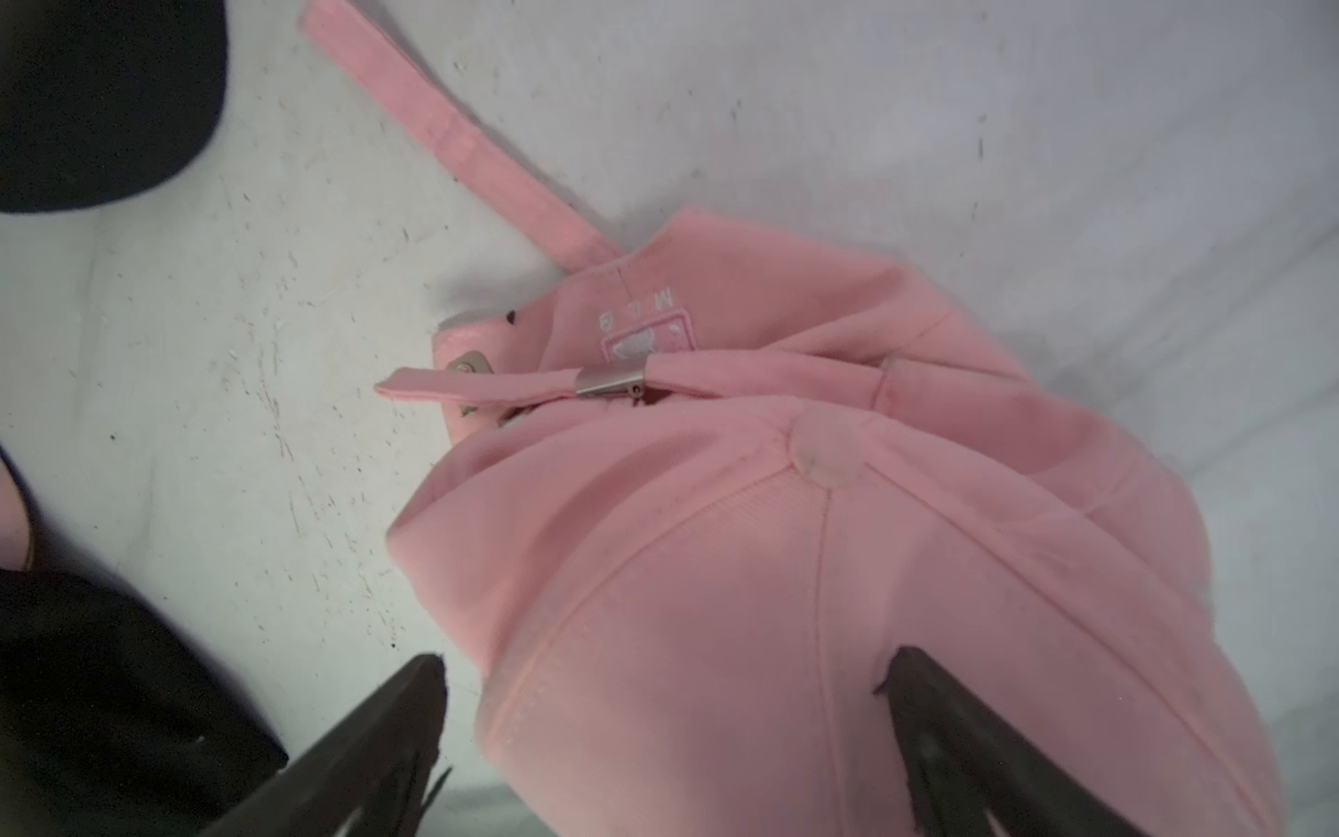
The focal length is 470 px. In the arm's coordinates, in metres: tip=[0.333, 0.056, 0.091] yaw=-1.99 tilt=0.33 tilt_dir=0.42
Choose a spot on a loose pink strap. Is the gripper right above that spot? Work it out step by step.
Loose pink strap: at (448, 137)
Where the gripper would land: (717, 508)
Error right in the picture ≈ -0.092 m
Error up in the picture ≈ 0.116 m
Picture right, in the arm's axes = (cos(yaw), sin(yaw)) = (cos(-1.99), sin(-1.99)) = (-0.407, -0.913)
Picture up, in the arm's axes = (-sin(yaw), cos(yaw)) = (0.913, -0.407)
Move = error right · picture right + error up · picture up = -0.092 · (-0.407, -0.913) + 0.116 · (0.913, -0.407) = (0.143, 0.037) m
New position = tip + move = (0.333, 0.056) + (0.143, 0.037) = (0.476, 0.093) m
Length of the move = √(0.143² + 0.037²) = 0.148 m
Lined up (within 0.02 m)? 0.148 ≥ 0.02, so no
